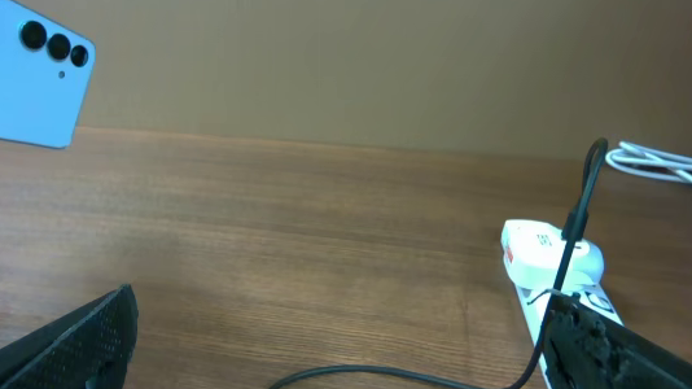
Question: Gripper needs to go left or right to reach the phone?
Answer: Left.

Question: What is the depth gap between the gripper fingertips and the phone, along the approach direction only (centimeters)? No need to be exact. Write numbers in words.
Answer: Fourteen centimetres.

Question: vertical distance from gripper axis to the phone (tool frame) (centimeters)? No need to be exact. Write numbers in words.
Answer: Three centimetres up.

